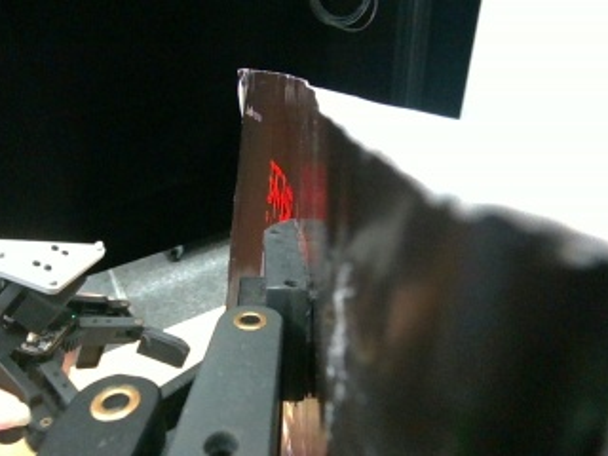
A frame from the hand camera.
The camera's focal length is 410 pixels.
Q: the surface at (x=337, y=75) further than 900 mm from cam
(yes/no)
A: yes
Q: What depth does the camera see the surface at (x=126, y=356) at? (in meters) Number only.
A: 0.447
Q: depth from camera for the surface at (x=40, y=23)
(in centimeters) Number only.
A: 95.0
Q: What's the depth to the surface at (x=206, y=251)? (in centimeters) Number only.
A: 174.6
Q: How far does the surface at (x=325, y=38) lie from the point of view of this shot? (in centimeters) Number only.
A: 141.8
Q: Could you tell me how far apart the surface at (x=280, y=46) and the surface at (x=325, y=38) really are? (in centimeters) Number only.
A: 17.7
